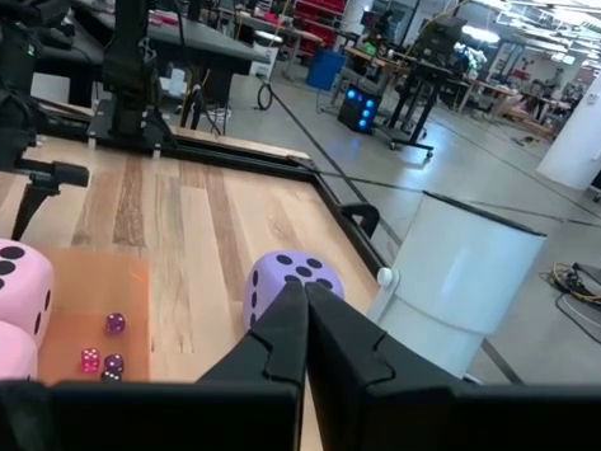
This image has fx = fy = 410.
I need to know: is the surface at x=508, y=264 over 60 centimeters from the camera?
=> nope
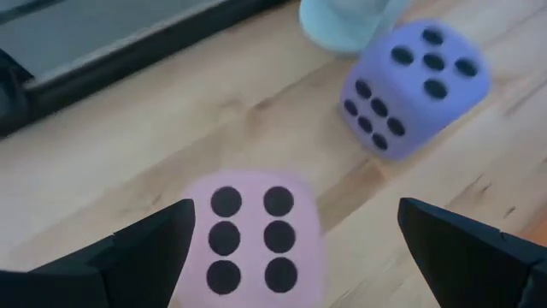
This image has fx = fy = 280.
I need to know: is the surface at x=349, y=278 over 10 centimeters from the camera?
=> yep
